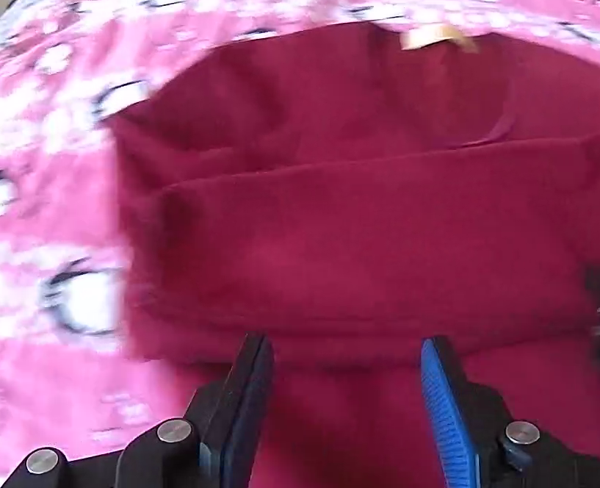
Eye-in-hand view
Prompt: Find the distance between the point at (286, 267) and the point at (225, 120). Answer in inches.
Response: As the crow flies, the point at (286, 267) to the point at (225, 120) is 4.1in.

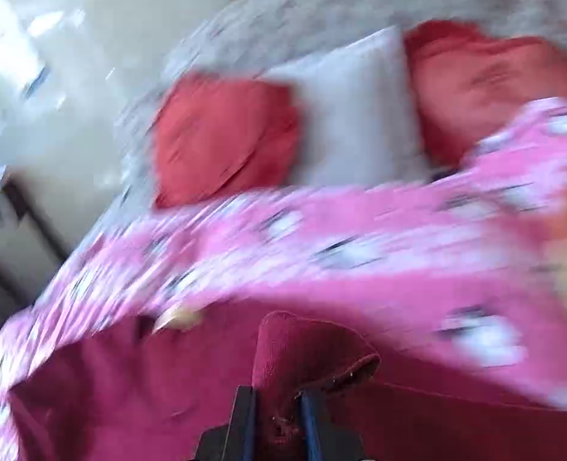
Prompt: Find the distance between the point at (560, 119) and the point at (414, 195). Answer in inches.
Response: As the crow flies, the point at (560, 119) to the point at (414, 195) is 7.7in.

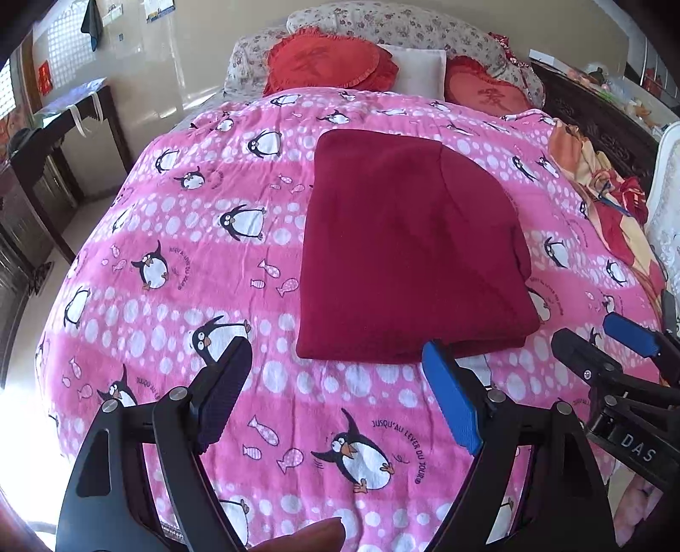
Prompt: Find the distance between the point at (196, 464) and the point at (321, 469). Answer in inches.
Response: As the crow flies, the point at (196, 464) to the point at (321, 469) is 5.0in.

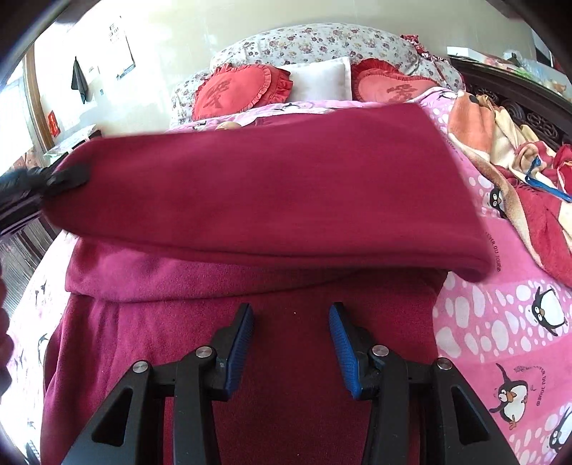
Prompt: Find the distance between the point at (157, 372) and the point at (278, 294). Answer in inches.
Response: As the crow flies, the point at (157, 372) to the point at (278, 294) is 3.1in.

